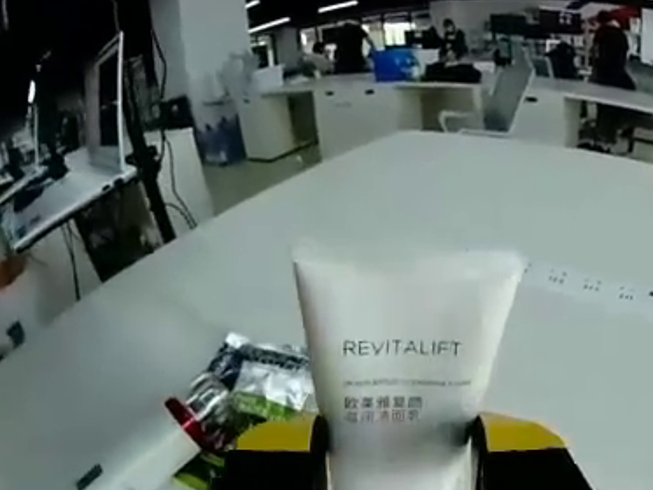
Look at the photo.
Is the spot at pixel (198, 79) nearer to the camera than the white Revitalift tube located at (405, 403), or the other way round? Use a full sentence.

Looking at the white Revitalift tube located at (405, 403) and the spot at pixel (198, 79), what sits nearer the lens is the white Revitalift tube located at (405, 403).

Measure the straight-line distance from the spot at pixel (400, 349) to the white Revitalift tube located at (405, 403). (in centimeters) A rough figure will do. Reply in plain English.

Straight-line distance, the spot at pixel (400, 349) to the white Revitalift tube located at (405, 403): 2 cm.

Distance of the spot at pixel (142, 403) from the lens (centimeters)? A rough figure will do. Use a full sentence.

The distance from the camera to the spot at pixel (142, 403) is 31 cm.

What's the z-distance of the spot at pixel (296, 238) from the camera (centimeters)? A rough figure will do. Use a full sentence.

The z-distance from the camera to the spot at pixel (296, 238) is 54 cm.

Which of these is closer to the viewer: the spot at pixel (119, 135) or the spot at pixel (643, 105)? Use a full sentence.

Between the spot at pixel (119, 135) and the spot at pixel (643, 105), the one closer to the camera is the spot at pixel (119, 135).

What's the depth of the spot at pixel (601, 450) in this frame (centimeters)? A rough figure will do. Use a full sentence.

The spot at pixel (601, 450) lies at roughly 17 cm from the camera.

